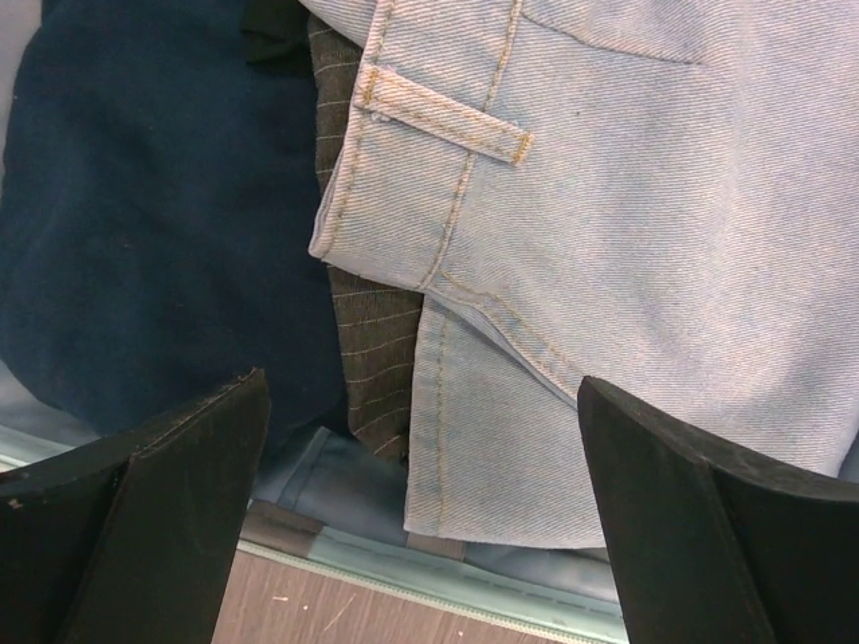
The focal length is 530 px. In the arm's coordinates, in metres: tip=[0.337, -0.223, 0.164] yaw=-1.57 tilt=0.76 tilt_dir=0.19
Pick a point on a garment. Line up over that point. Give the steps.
Garment: at (615, 184)
Where the gripper would land: (450, 345)
Gap right in the image ≈ 0.058 m
Gap up in the image ≈ 0.062 m
Image right, in the arm's axes = (cos(yaw), sin(yaw)) = (cos(-1.57), sin(-1.57)) = (0.001, -1.000)
Image up, in the arm's axes = (-sin(yaw), cos(yaw)) = (1.000, 0.001)
Move = gap right · image right + gap up · image up = 0.058 · (0.001, -1.000) + 0.062 · (1.000, 0.001) = (0.062, -0.058) m
New position = tip + move = (0.337, -0.223) + (0.062, -0.058) = (0.399, -0.281) m
Length of the move = √(0.062² + (-0.058)²) = 0.085 m
Lined up before the move (within 0.02 m)? 0.085 ≥ 0.02, so no
